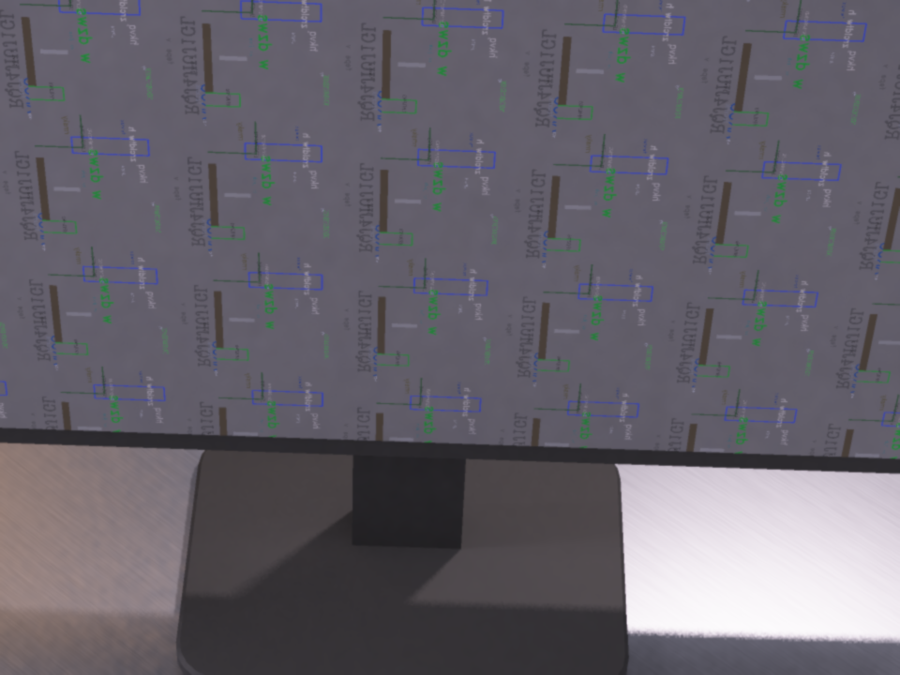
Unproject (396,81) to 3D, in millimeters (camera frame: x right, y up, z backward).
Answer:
(-23, 107, -1044)

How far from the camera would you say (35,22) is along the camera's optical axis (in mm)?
1026

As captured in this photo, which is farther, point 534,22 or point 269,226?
point 269,226

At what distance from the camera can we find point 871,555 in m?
1.278

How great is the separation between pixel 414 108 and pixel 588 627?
1.000 ft

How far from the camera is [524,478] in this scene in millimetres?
1295

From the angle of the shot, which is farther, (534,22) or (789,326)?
(789,326)

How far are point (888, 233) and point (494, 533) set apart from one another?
28.1cm

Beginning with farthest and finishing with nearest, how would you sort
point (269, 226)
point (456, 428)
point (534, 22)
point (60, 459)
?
point (60, 459), point (456, 428), point (269, 226), point (534, 22)

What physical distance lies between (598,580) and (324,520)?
14.3 centimetres

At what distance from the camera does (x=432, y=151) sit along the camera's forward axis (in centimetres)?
106.9

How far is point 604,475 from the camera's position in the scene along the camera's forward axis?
1299 millimetres

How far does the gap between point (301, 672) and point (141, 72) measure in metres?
0.318

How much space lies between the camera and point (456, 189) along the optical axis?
3.556ft

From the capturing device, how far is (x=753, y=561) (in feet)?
4.174

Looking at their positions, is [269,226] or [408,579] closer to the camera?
[269,226]

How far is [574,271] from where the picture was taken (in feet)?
3.659

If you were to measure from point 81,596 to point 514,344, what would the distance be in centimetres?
26.4

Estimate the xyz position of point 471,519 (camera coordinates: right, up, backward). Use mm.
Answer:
(11, -93, -1273)

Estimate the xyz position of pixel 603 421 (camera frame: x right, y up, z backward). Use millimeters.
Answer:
(72, -40, -1180)

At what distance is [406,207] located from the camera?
1.091m

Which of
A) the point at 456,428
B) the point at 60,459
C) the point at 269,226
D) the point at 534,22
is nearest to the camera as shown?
the point at 534,22

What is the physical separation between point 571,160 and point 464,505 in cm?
26.8
